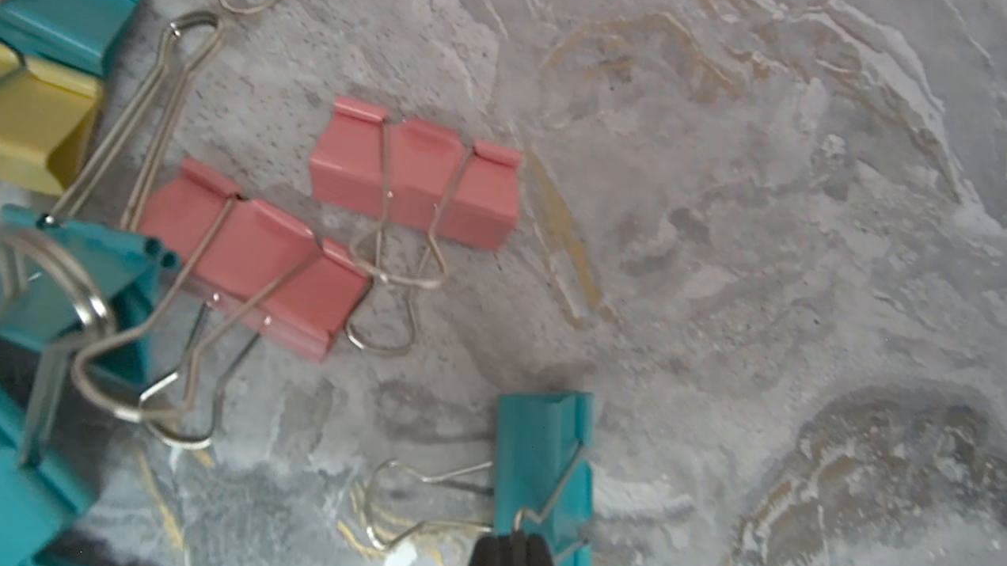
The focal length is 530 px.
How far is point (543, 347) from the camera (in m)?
0.155
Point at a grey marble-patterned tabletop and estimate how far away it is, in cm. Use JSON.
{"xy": [814, 161], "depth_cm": 17.8}
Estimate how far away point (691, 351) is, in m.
0.165
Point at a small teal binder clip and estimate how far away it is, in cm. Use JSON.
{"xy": [545, 474], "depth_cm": 13.8}
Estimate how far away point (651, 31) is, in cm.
16.6
